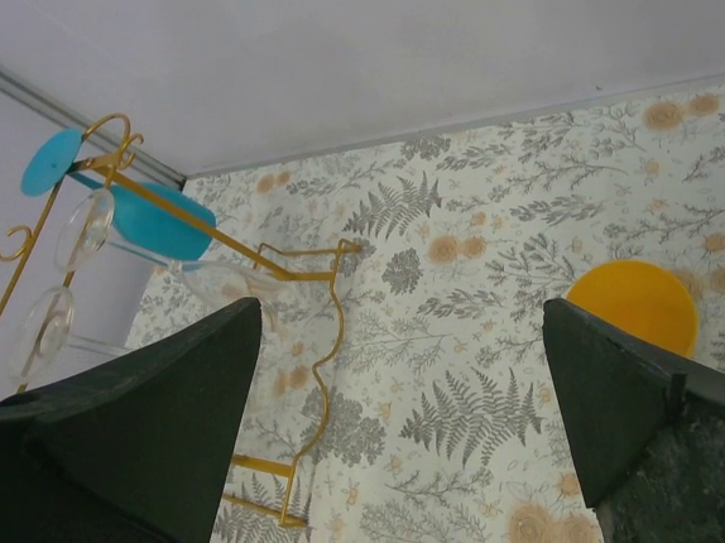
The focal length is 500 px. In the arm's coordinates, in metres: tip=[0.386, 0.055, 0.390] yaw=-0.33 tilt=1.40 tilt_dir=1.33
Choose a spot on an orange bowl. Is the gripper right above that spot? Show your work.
Orange bowl: at (635, 296)
Spot straight below the gripper: (609, 446)
Error right in the picture ~ 0.056 m
Error up in the picture ~ 0.080 m
Picture right, in the arm's axes = (cos(yaw), sin(yaw)) = (cos(-0.33), sin(-0.33)) = (0.946, -0.324)
Picture up, in the arm's axes = (-sin(yaw), cos(yaw)) = (0.324, 0.946)
Move = error right * picture right + error up * picture up = 0.056 * (0.946, -0.324) + 0.080 * (0.324, 0.946) = (0.079, 0.058) m
New position = tip + move = (0.386, 0.055) + (0.079, 0.058) = (0.465, 0.113) m
Distance to move = sqrt(0.079**2 + 0.058**2) = 0.098 m
Lined up (within 0.02 m)? 0.098 >= 0.02, so no
